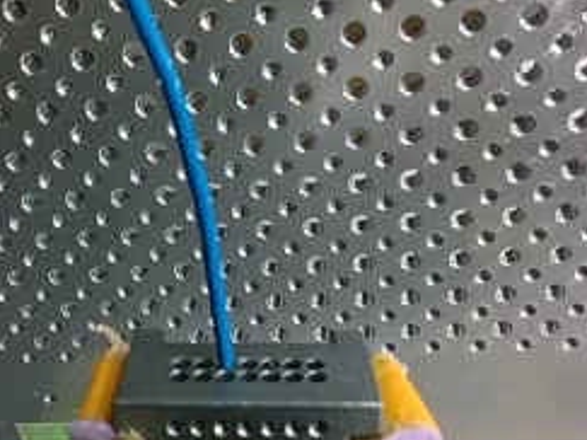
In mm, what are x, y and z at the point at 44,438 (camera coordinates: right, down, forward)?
(-139, 122, 393)

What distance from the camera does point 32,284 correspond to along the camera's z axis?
333 mm

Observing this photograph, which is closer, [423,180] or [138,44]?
[138,44]

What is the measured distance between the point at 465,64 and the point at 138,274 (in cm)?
16.6

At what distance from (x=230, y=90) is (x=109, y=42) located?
0.048 metres

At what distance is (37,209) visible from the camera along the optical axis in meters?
0.310

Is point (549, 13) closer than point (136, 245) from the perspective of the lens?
Yes

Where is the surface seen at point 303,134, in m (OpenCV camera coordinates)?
(0.004, -0.034, 0.289)

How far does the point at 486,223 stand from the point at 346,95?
0.081 meters

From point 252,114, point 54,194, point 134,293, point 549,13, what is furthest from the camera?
point 134,293

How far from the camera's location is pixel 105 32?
26.9 centimetres

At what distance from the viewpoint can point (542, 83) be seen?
0.893 ft

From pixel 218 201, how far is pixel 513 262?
0.127m

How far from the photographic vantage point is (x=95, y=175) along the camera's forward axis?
0.995 ft

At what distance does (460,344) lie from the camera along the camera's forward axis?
1.122ft

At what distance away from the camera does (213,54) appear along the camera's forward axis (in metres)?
0.270

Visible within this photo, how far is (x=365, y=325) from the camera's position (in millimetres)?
338
